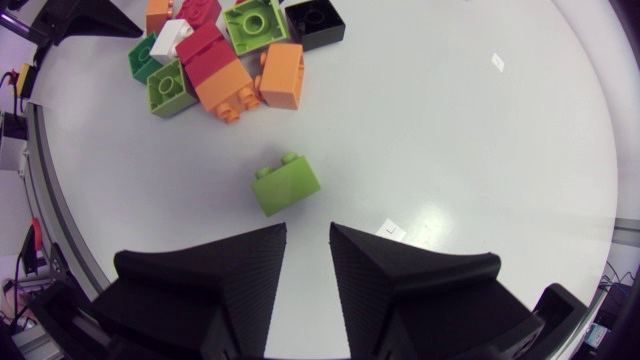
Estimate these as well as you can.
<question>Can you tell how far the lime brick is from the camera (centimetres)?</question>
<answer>11.2 centimeters.</answer>
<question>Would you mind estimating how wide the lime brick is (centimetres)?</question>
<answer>1.9 centimeters.</answer>
